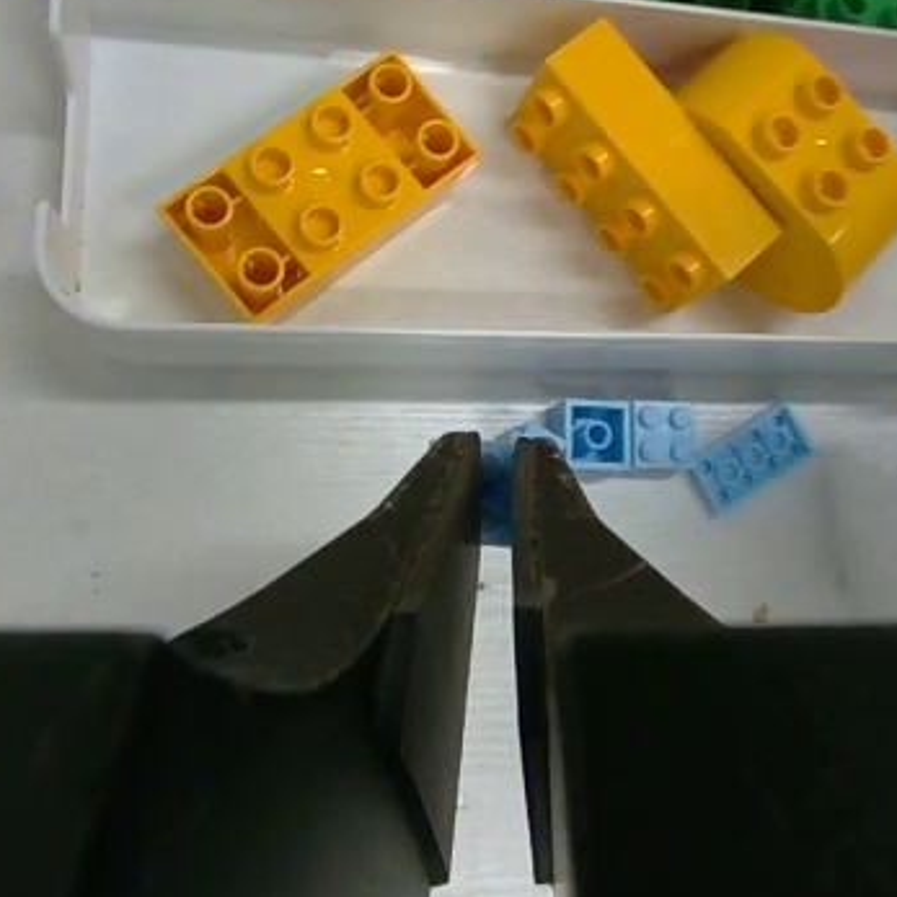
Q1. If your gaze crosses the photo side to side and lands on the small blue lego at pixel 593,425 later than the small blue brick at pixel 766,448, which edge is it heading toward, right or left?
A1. left

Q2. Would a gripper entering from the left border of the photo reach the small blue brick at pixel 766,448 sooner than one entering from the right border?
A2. no

